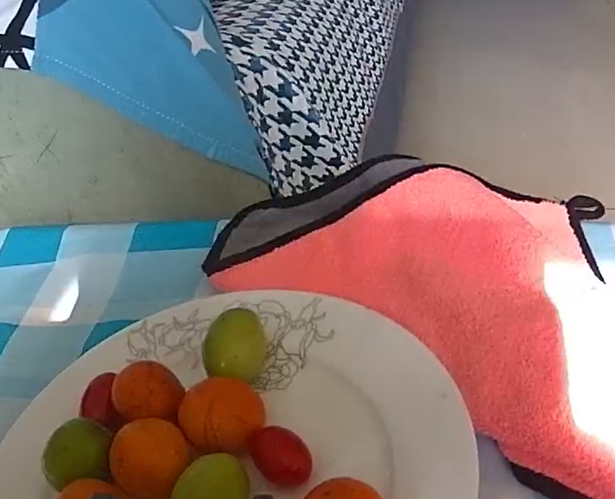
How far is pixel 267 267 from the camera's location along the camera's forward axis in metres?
0.33

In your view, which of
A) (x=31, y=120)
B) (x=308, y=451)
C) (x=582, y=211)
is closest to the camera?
(x=308, y=451)

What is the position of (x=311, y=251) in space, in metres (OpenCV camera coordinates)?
(0.002, 0.001, 0.321)

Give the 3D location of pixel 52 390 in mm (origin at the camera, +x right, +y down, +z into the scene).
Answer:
(-121, 66, 282)

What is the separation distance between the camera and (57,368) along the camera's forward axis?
32.1 centimetres

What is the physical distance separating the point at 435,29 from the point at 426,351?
1337mm

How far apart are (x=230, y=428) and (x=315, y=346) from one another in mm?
61

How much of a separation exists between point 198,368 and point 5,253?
220 millimetres

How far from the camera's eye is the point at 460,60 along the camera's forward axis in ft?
4.23

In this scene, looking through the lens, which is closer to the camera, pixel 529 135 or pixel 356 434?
pixel 356 434

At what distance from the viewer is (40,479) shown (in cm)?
24.5

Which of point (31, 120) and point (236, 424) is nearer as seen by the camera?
point (236, 424)

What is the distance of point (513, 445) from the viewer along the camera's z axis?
0.21 m

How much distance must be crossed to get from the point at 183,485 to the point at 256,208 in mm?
204

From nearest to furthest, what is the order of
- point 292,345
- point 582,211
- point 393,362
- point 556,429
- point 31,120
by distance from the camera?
point 556,429 < point 393,362 < point 292,345 < point 582,211 < point 31,120

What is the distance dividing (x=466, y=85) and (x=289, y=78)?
833 millimetres

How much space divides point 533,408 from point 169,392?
0.14 meters

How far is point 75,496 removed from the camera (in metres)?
0.21

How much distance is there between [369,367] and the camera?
0.847 ft

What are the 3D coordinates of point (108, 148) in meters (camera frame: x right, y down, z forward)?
(-0.121, -0.066, 0.386)

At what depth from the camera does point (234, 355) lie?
0.856ft

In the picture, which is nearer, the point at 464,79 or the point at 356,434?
the point at 356,434

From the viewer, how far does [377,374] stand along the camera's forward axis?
0.834ft
